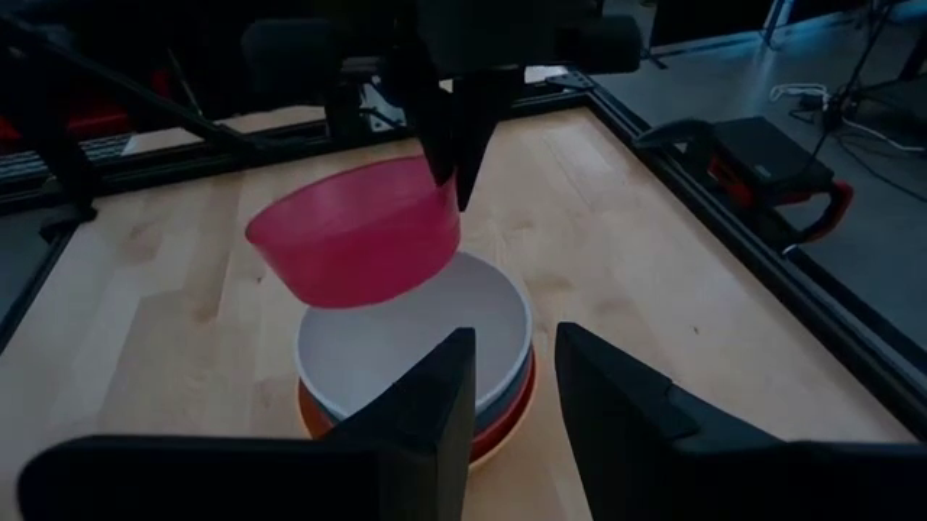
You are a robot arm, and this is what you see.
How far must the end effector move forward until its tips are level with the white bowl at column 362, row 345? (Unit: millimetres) Approx. 197 millimetres.
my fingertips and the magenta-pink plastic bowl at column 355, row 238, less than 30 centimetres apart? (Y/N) Y
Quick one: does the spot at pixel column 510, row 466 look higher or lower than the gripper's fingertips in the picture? The spot at pixel column 510, row 466 is lower in the picture.
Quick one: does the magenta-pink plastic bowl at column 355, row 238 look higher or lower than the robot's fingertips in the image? In the image, the magenta-pink plastic bowl at column 355, row 238 appears higher than the robot's fingertips.
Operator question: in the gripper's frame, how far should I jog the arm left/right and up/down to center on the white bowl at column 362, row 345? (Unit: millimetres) Move the gripper 84 millimetres left and 115 millimetres down.
